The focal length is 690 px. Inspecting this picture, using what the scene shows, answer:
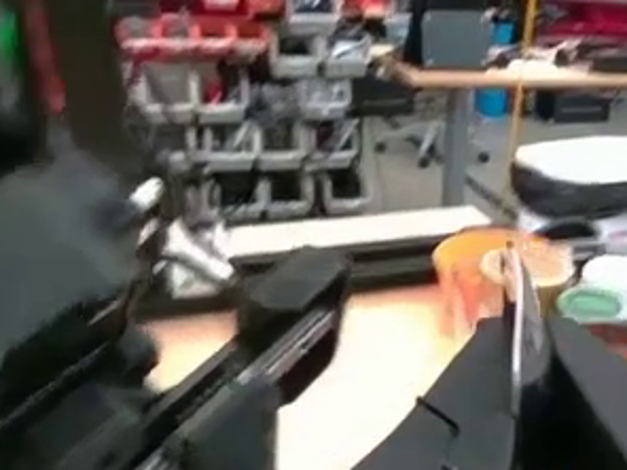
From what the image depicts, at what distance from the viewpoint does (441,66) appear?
214.2 cm

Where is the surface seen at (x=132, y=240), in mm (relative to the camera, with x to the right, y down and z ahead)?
(-39, 1, 164)

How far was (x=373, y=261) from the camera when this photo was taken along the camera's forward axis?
0.653m

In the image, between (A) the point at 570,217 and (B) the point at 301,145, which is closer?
(A) the point at 570,217

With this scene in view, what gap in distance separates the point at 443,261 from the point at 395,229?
16.0cm

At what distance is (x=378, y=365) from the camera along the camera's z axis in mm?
518

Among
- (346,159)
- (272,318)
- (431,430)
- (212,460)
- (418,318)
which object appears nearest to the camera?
(431,430)

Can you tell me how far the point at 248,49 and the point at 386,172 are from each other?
152.9 centimetres

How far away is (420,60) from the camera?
2.141m

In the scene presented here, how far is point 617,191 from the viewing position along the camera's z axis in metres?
1.705

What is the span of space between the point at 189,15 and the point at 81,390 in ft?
6.670

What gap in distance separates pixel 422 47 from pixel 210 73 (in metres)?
0.639

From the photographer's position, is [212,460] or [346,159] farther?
[346,159]

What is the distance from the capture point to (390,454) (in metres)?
0.064

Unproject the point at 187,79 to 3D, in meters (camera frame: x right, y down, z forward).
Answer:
(-0.352, -0.454, 2.113)

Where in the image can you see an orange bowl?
(473, 276)

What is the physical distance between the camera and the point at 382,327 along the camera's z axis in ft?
1.868

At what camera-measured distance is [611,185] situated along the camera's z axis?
1.688 metres
